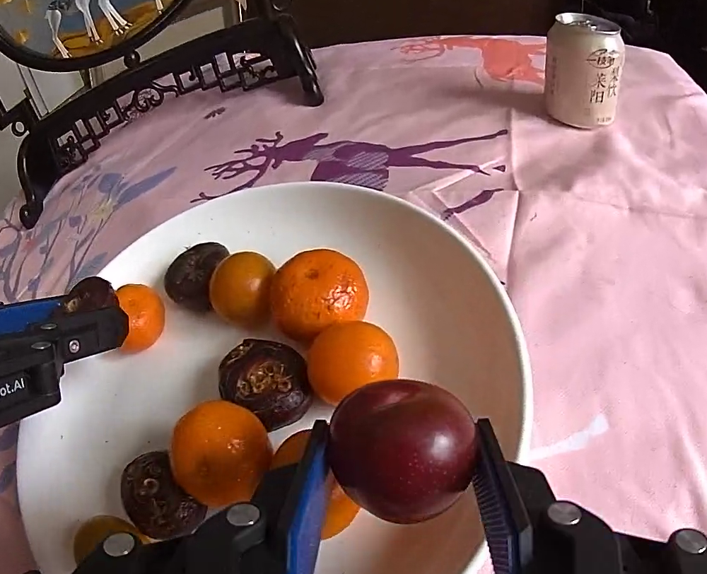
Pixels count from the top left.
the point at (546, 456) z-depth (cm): 15.1
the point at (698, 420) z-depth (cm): 13.8
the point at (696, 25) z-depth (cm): 144.3
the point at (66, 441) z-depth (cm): 18.9
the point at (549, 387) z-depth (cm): 17.0
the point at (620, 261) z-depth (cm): 20.2
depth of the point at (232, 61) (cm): 43.3
